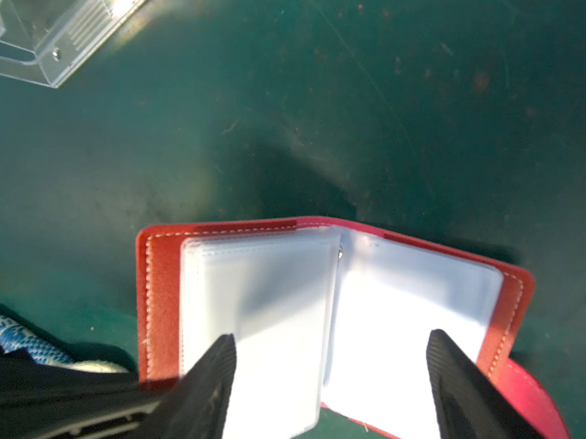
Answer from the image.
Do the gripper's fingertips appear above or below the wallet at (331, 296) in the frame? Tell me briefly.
In the frame, the gripper's fingertips are below the wallet at (331, 296).
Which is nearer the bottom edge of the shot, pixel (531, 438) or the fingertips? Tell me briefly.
Pixel (531, 438) is nearer the bottom of the shot than the fingertips.
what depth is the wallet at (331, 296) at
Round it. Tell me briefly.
Its depth is about 0.11 m.
